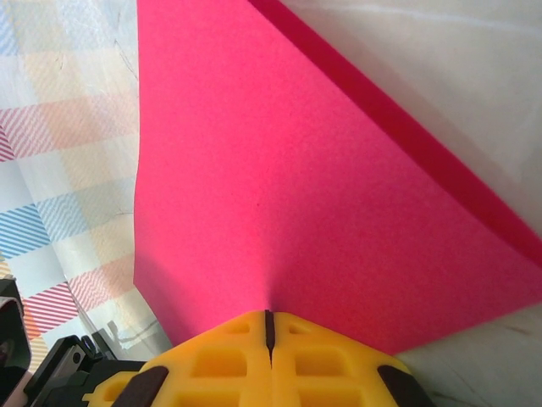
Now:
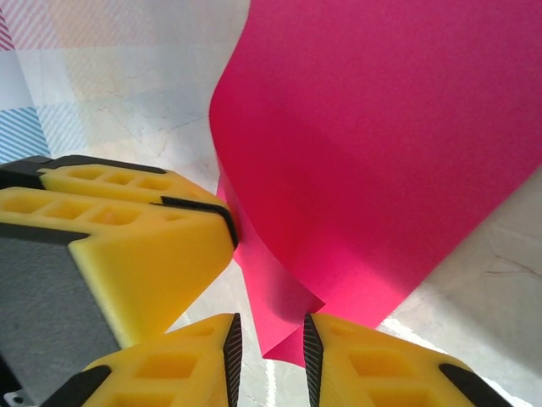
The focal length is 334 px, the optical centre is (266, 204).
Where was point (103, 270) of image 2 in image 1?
out of view
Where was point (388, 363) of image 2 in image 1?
on the gripper
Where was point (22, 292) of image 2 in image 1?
out of view
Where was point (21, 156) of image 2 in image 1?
[25, 248]
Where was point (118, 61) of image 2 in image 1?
[66, 173]
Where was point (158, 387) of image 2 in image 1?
on the gripper
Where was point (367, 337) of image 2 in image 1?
on the gripper
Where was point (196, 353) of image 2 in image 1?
on the gripper
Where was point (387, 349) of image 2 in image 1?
on the gripper
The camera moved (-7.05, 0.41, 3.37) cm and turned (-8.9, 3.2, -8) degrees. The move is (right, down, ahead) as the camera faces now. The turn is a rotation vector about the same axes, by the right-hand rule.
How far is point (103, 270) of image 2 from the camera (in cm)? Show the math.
Same point in image 1: out of view, so can't triangulate
Depth ≈ 7.4 cm
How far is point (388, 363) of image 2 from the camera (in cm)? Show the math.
Same point in image 1: it moves with the camera, so can't triangulate
Depth ≈ 6.9 cm
